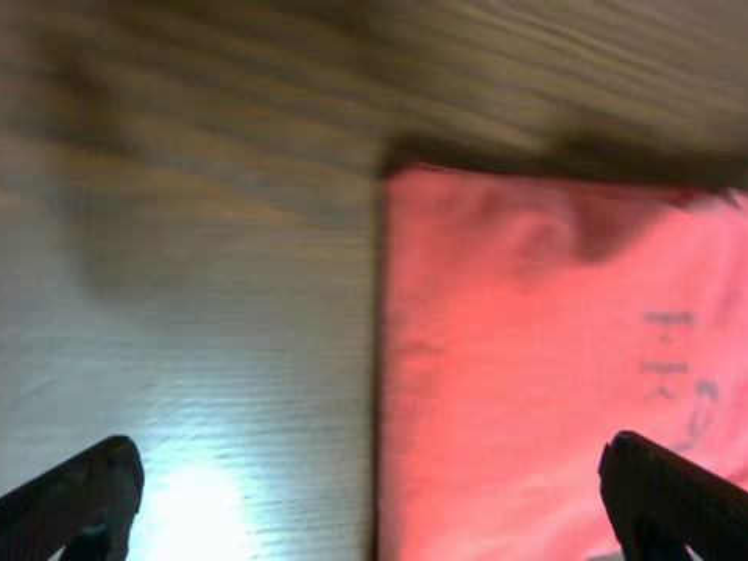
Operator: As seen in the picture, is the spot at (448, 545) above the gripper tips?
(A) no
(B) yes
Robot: A
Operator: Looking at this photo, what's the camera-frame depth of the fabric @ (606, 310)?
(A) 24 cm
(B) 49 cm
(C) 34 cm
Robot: A
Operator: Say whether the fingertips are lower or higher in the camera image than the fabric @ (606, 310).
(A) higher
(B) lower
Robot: B
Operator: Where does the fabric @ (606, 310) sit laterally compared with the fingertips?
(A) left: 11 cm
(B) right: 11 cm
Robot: B
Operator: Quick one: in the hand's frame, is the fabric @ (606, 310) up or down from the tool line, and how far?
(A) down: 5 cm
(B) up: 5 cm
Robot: A
